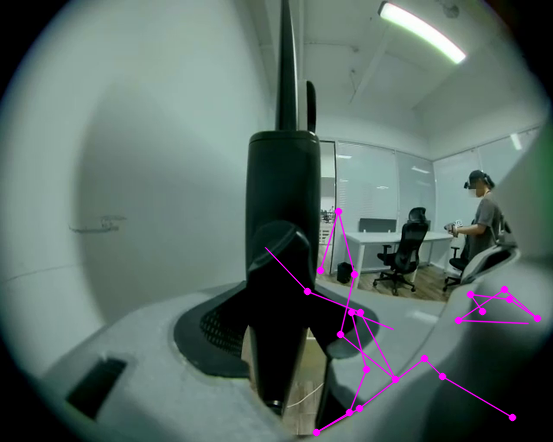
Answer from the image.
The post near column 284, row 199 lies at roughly 3 in from the camera.
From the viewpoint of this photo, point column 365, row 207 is 79 in away.
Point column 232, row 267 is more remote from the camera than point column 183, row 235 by 15 in.
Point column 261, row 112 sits 49 in from the camera.
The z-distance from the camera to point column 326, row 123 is 77 in.
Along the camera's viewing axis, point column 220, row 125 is 24 in out.
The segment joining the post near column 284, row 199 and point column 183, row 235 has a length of 21 in.
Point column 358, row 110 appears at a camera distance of 74 in.
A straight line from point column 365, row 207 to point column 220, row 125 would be 92 in long.
